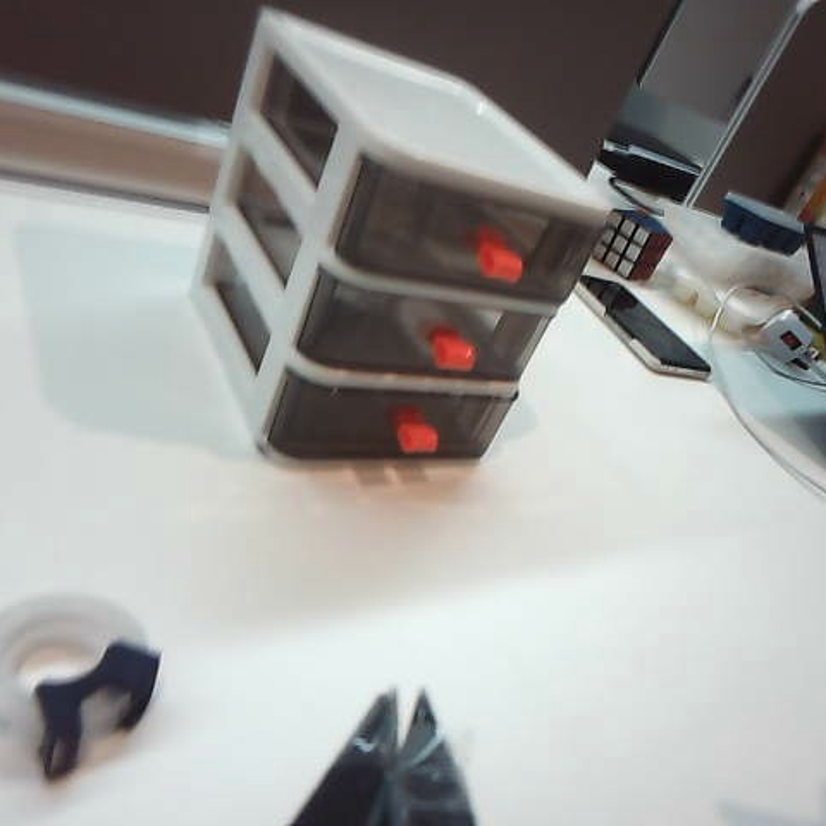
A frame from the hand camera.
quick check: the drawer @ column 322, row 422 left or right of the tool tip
left

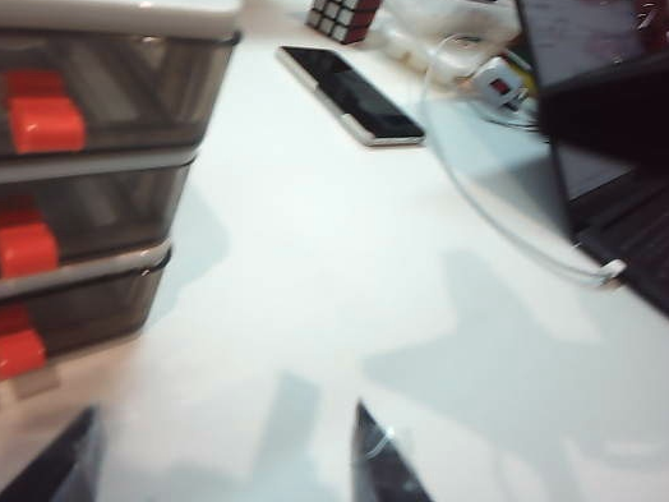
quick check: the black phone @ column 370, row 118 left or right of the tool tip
right

